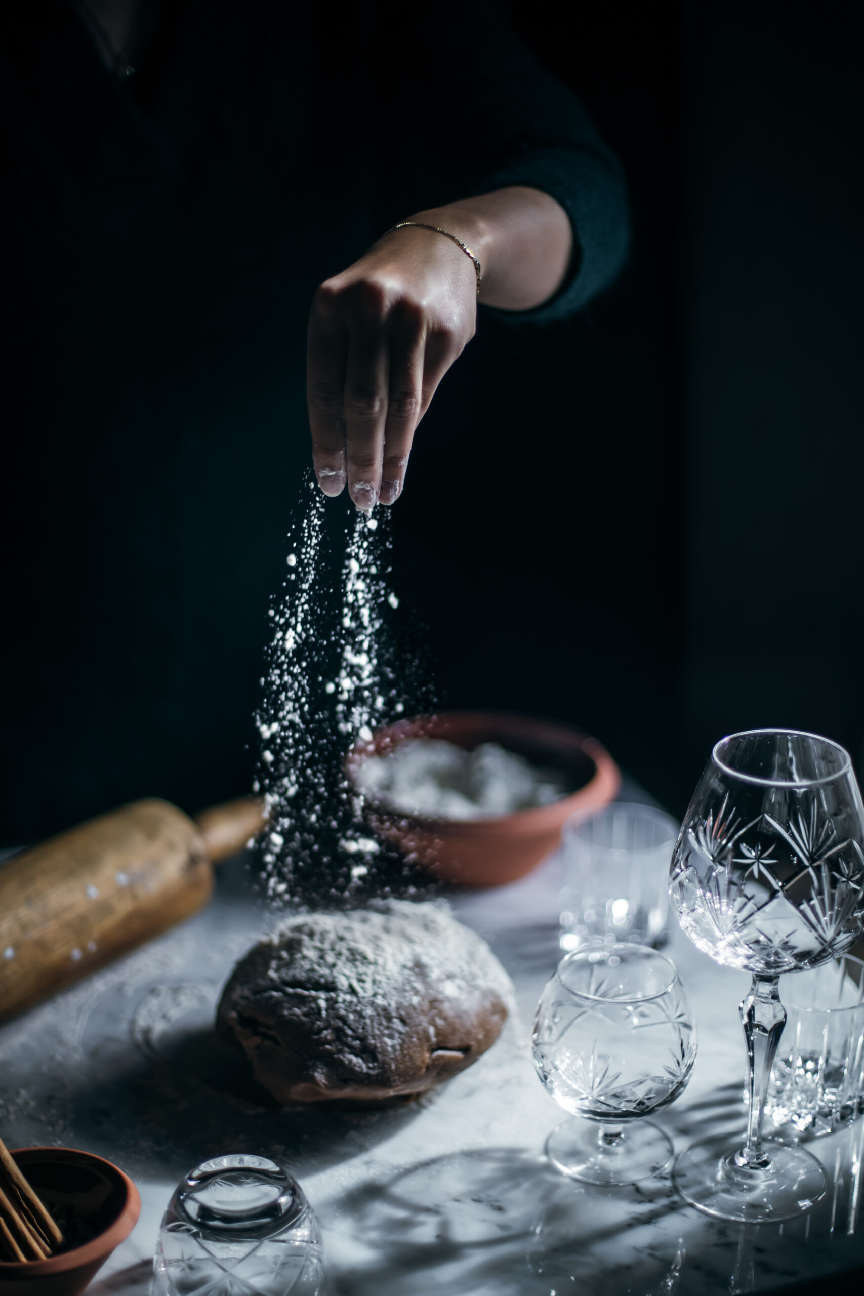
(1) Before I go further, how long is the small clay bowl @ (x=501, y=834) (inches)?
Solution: 6.4 inches
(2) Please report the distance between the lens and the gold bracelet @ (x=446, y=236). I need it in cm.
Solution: 81.7 centimeters
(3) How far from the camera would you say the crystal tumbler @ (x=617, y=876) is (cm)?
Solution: 94.5 centimeters
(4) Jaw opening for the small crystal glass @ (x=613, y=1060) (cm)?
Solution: 7.7 centimeters
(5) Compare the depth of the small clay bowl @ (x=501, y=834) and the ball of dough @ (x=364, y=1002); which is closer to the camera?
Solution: the ball of dough
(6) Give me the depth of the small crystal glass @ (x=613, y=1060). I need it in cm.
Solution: 75.8 centimeters
